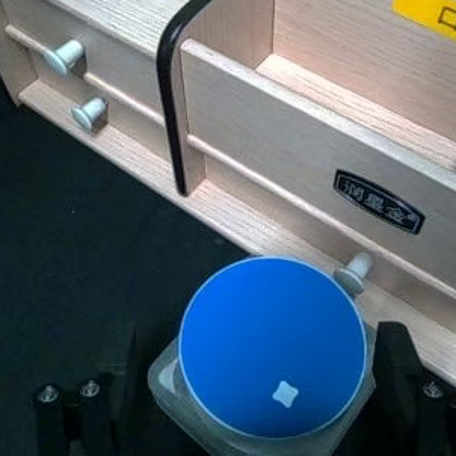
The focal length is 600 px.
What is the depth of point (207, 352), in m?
0.168
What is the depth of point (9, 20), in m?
0.269
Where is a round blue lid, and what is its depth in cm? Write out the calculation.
Location: (271, 334)
Endpoints: (178, 347), (366, 347)
Size in the image = 366 − 178 = 188 px
Real size ≈ 5.3 cm
Distance from the camera = focal length × real size ÷ size in the image = 600 × 5.3 ÷ 188 = 16.9 cm
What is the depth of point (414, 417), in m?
0.133
